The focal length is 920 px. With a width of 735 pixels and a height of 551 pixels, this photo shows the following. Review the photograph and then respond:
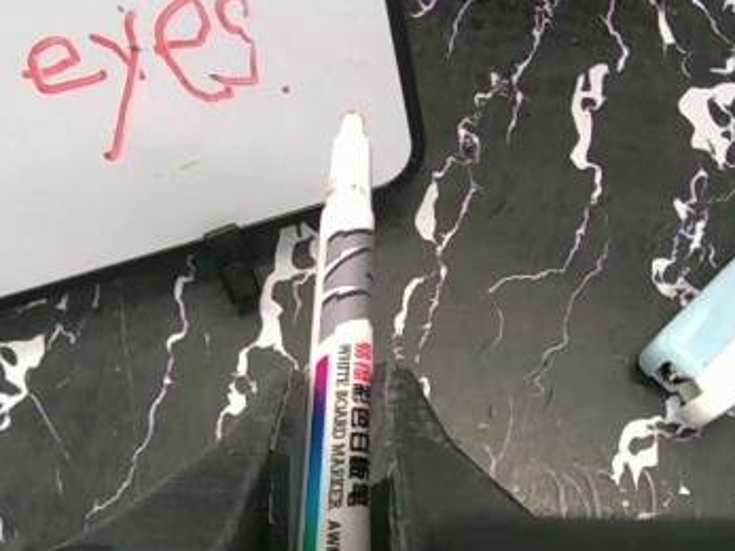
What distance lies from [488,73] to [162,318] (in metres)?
0.175

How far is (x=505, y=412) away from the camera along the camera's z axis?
0.353 meters

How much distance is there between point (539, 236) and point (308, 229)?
95 millimetres

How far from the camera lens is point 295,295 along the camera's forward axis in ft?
1.216

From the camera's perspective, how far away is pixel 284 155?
33.7 centimetres

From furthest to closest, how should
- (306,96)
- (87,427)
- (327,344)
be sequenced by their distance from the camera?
(87,427)
(306,96)
(327,344)

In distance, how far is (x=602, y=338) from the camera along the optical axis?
14.26 inches

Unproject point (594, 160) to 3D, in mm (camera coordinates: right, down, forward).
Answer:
(96, -49, 388)

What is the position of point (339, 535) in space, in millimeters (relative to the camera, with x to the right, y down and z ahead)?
(-3, 32, 115)

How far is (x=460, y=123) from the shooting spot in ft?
1.294

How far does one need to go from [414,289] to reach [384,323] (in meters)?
0.018

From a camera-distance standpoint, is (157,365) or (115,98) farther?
(157,365)

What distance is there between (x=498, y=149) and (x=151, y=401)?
0.578 feet

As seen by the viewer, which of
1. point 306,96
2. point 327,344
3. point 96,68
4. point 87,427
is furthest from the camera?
point 87,427

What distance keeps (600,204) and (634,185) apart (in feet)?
0.057

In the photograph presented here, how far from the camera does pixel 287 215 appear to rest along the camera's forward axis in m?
0.351

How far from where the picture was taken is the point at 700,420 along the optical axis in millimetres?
330

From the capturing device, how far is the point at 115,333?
0.367 m

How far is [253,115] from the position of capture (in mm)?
326

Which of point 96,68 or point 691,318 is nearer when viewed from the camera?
point 96,68

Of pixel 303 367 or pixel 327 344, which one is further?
pixel 303 367

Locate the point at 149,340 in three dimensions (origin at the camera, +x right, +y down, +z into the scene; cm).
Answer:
(-8.6, 2.6, 36.6)

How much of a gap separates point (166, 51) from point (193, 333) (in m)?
0.114
